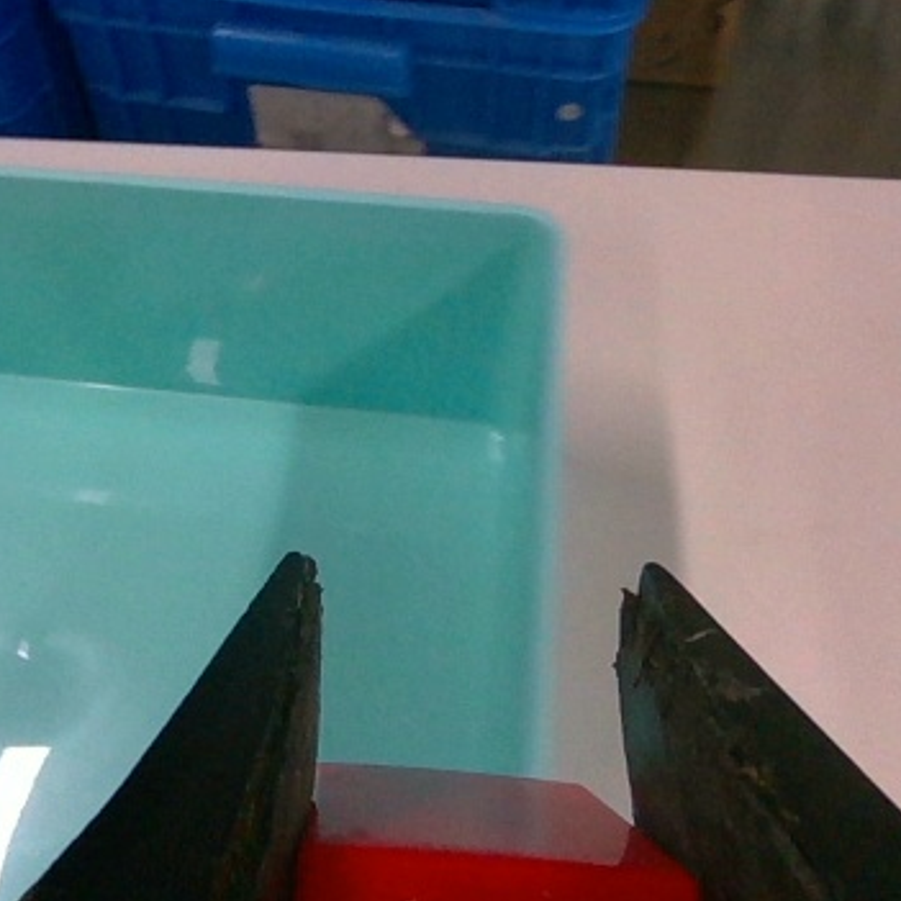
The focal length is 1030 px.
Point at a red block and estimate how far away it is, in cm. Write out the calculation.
Position in the image: (429, 866)
Endpoints: (299, 863), (673, 863)
Size in pixels = 673 - 299 = 374 px
Actual size: about 2.9 cm
Depth = focal length * actual size / size in pixels = 1030 * 2.9 / 374 = 8.0 cm
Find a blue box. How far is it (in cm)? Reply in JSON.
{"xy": [486, 83], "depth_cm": 53.1}
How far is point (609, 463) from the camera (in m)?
0.375
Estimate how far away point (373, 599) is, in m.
0.336
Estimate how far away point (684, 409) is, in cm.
39.2
